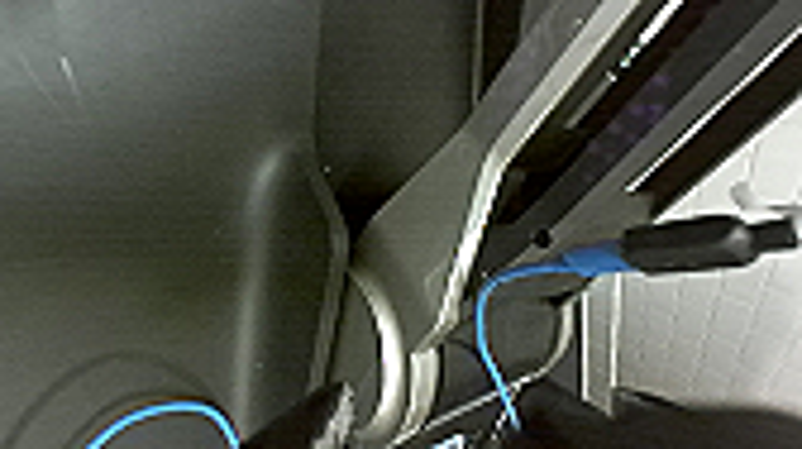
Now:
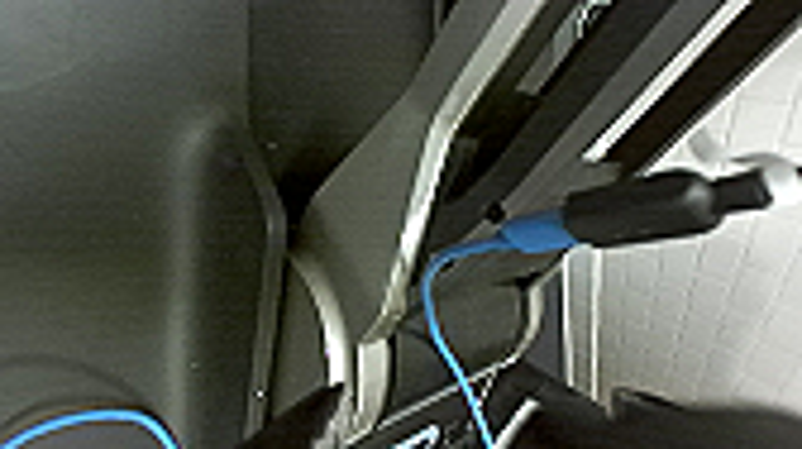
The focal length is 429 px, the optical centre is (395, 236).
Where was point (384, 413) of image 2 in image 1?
[432, 414]
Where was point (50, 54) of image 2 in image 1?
[157, 90]
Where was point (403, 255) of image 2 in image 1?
[459, 272]
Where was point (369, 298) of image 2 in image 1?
[425, 310]
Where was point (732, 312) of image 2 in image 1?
[757, 335]
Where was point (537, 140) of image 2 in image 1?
[586, 175]
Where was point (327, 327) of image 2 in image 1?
[384, 336]
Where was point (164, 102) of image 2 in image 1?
[245, 130]
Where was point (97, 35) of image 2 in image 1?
[195, 72]
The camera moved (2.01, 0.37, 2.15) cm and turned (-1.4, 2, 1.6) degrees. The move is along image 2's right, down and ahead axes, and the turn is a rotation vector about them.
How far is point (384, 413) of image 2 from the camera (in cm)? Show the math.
Same point in image 1: (432, 414)
Lens distortion: small
Without the rotation = (432, 414) rotated by (1.4, -2, -1.6) degrees = (421, 401)
Disparity in x = 421 - 384 = 37 px
Pixels from centre = 421 - 395 = 26 px
Depth = (focal length * move right - pixels from centre * move ahead) / disparity = (429 * 2.01 - 26 * 2.15) / 37 = (862.29 - 55.9) / 37 = 806.39 / 37 = 21.8 cm
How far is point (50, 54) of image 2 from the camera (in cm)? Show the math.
Same point in image 1: (157, 90)
Lens distortion: small
Without the rotation = (157, 90) rotated by (1.4, -2, -1.6) degrees = (131, 82)
Disparity in x = 131 - 50 = 81 px
Pixels from centre = 131 - 395 = -264 px
Depth = (focal length * move right - pixels from centre * move ahead) / disparity = (429 * 2.01 - (-264) * 2.15) / 81 = (862.29 - (-567.6)) / 81 = 1429.89 / 81 = 17.7 cm
